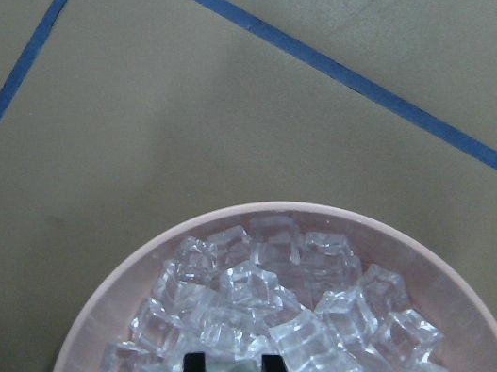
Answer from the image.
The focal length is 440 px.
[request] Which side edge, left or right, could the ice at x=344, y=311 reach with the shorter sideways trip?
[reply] right
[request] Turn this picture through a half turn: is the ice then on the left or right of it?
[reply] left
